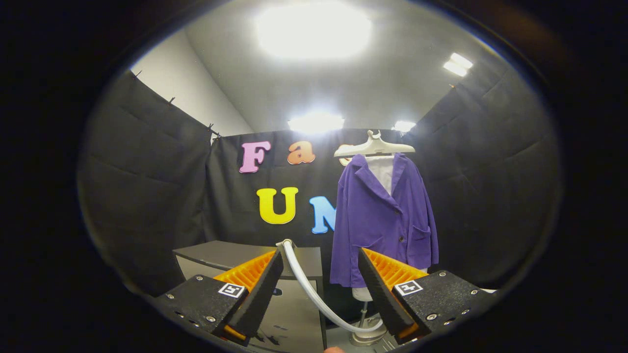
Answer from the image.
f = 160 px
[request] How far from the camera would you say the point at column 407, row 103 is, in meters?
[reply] 2.297 m
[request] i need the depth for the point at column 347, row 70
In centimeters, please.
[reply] 164.3 cm
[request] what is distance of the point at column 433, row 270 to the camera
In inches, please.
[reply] 28.4 in
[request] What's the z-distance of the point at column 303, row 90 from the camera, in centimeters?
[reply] 206.3 cm
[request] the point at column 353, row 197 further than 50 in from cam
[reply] No
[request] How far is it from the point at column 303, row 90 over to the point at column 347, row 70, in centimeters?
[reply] 76.5 cm
